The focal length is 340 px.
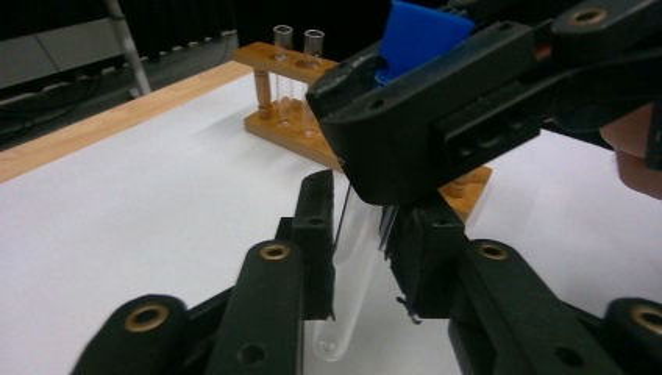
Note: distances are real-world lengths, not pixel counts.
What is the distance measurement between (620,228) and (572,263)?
0.07m

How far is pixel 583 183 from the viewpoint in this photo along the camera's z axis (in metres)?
0.31

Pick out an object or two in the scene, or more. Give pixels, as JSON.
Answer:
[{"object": "clear plastic tube", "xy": [348, 274]}]

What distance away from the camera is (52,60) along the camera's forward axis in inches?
52.34

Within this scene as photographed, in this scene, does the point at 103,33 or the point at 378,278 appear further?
the point at 103,33

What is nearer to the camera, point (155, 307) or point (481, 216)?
point (155, 307)

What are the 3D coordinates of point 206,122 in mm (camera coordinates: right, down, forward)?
(-138, -73, 378)

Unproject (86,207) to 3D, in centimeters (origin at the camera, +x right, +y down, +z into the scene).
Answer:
(-20.0, 1.6, 27.6)

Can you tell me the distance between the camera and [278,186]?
0.30 metres

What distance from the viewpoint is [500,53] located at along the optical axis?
0.200ft

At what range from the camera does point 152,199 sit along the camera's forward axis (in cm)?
28.5

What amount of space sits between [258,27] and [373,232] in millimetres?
1402

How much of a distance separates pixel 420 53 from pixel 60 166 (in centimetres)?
36.4

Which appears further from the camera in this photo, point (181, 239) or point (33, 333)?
point (181, 239)

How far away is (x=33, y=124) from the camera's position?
1.49 metres

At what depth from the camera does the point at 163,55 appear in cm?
209.0

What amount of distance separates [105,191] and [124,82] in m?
1.87

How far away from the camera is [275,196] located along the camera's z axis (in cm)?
28.9
